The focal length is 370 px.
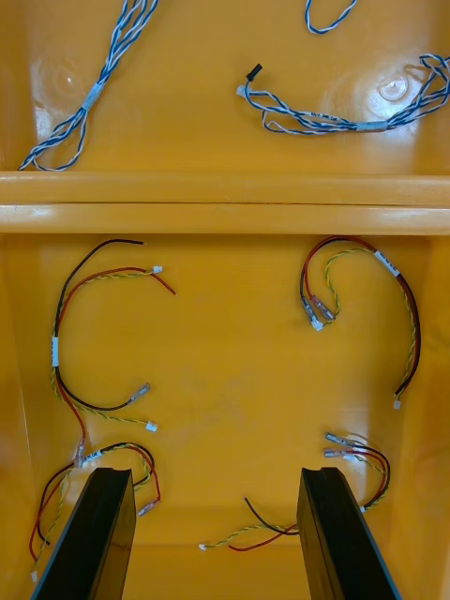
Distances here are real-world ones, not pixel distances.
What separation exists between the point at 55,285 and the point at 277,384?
179 mm

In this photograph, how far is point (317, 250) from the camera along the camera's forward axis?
25.9 cm

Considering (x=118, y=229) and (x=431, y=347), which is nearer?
(x=118, y=229)

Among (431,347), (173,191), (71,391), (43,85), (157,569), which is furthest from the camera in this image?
(157,569)

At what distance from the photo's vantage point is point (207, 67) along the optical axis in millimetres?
230

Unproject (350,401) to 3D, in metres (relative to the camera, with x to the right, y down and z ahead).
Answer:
(0.104, 0.079, 0.287)

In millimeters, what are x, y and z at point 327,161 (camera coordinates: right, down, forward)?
(74, -92, 245)

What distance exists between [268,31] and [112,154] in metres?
0.12

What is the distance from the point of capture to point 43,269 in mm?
260

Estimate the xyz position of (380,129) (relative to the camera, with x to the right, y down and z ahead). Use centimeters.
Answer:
(10.7, -11.1, 24.0)

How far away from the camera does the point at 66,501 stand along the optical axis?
1.000 ft

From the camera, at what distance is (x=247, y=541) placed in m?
0.32

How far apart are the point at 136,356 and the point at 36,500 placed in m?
0.16

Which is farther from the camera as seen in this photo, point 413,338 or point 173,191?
point 413,338

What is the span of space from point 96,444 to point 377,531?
0.820 ft

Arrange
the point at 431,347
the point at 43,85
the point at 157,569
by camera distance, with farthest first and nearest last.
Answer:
the point at 157,569 > the point at 431,347 > the point at 43,85

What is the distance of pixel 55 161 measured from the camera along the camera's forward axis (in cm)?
24.2

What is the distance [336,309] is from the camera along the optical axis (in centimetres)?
26.9

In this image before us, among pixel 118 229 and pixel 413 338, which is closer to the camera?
pixel 118 229

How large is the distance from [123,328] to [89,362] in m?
0.04

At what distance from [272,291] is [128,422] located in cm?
15.1

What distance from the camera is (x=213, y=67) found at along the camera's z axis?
0.23 m

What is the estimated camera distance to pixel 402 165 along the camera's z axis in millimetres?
247
